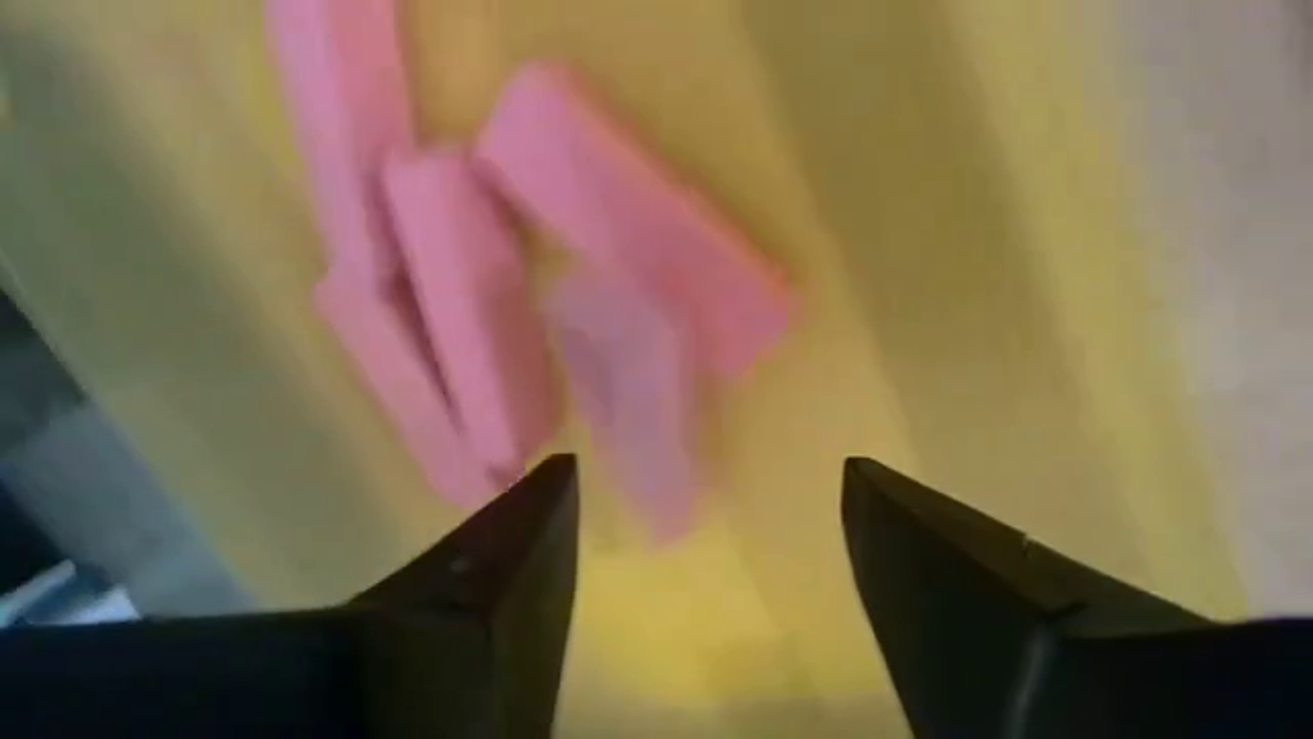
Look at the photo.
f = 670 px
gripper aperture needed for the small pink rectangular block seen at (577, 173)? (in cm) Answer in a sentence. Measured across, the small pink rectangular block seen at (577, 173) comes to 2.4 cm.
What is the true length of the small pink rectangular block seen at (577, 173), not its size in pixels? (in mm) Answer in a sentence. The span of the small pink rectangular block seen at (577, 173) along its longest direction is 75 mm.
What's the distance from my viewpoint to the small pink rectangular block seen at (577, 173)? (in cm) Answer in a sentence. Looking through the camera, the small pink rectangular block seen at (577, 173) is about 13.6 cm away.
